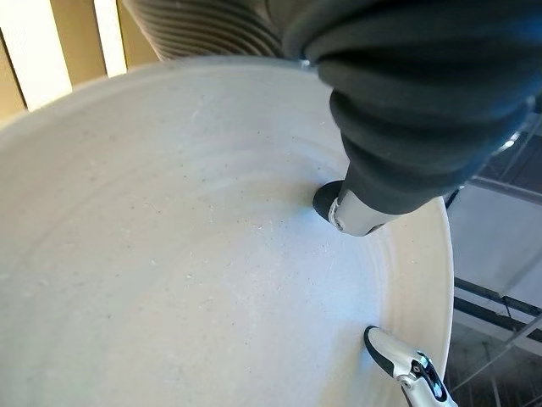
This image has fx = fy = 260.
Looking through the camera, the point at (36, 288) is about 9 centimetres away.
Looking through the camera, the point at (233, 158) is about 10 centimetres away.
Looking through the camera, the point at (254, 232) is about 12 centimetres away.
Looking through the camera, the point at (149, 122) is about 8 centimetres away.
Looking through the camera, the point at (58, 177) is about 8 centimetres away.
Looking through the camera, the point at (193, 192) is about 10 centimetres away.
